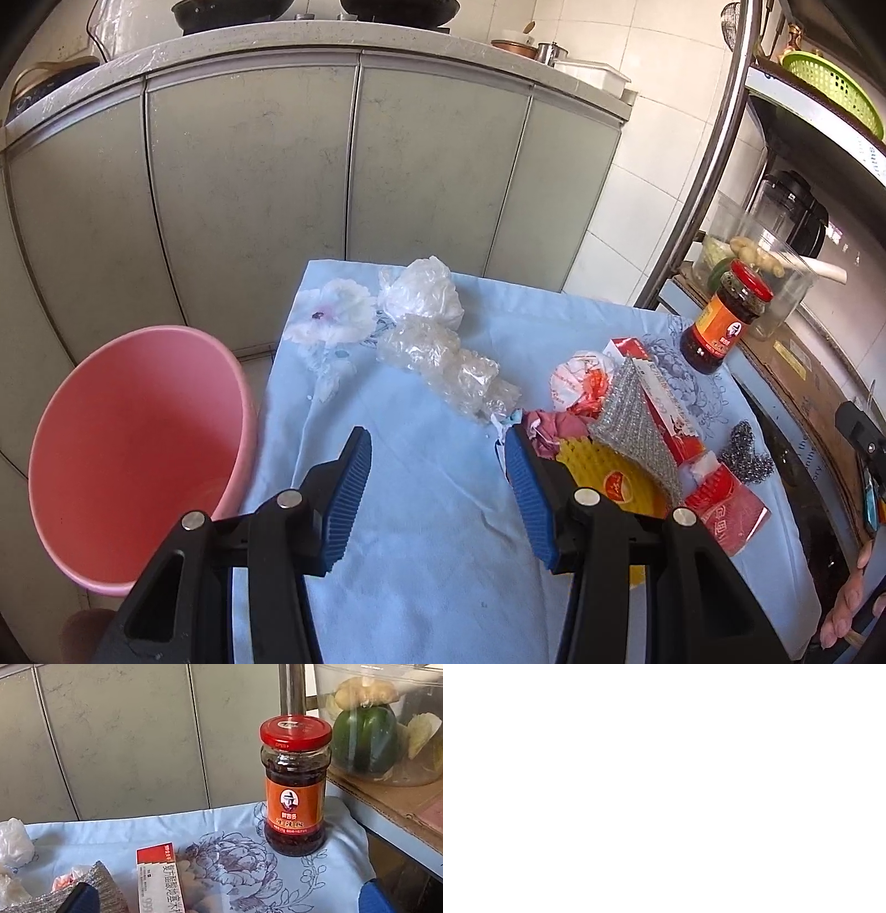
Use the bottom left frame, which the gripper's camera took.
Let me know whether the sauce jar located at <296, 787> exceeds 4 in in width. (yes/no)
no

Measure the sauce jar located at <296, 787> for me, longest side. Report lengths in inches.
5.7

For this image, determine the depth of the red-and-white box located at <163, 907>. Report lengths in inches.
10.4

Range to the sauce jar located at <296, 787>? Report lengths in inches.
11.4

